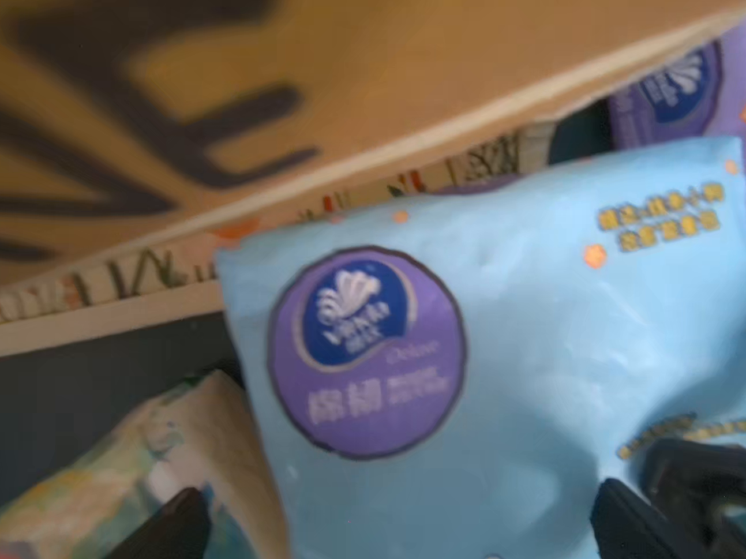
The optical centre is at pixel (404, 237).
Give three numbers, x, y, z, in inches: the position of the light blue pack relative to the camera, with axes x right, y down, z forward.

(0.7, 0.8, 3.6)

